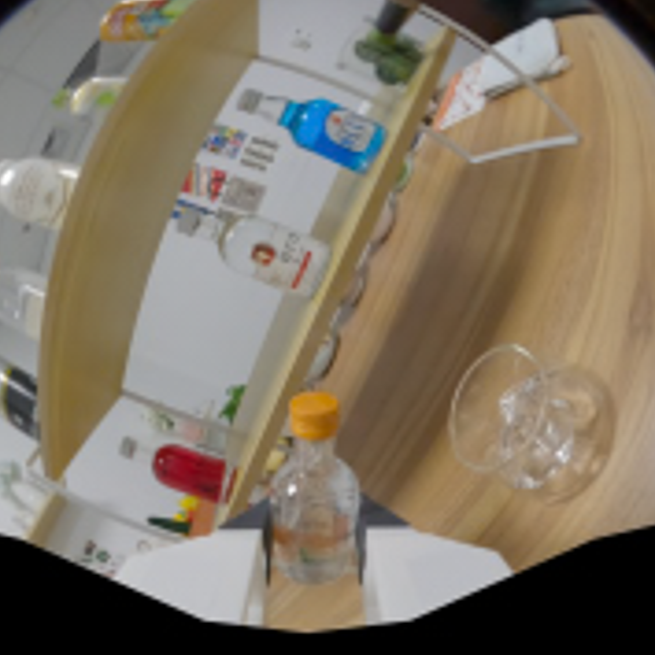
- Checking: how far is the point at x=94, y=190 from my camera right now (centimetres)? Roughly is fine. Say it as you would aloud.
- Fifteen centimetres
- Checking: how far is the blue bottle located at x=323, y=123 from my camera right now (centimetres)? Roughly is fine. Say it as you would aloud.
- Seventeen centimetres
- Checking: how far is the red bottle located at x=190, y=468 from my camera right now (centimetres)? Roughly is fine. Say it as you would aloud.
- Twenty-two centimetres
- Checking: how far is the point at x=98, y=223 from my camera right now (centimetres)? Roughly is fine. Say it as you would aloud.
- Seventeen centimetres
